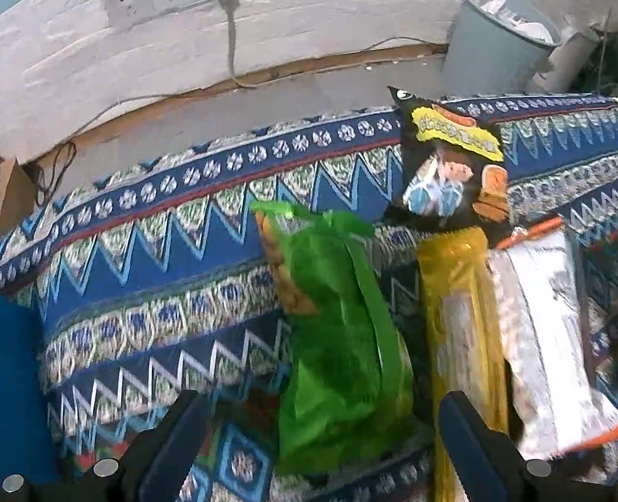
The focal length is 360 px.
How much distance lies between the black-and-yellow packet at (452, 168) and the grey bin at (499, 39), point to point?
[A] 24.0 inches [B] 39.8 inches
A
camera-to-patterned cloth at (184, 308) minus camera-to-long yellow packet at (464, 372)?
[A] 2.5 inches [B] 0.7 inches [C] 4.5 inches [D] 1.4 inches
D
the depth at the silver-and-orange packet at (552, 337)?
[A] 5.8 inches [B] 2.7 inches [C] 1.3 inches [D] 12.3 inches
A
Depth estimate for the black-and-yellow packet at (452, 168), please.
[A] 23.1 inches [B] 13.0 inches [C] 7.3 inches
C
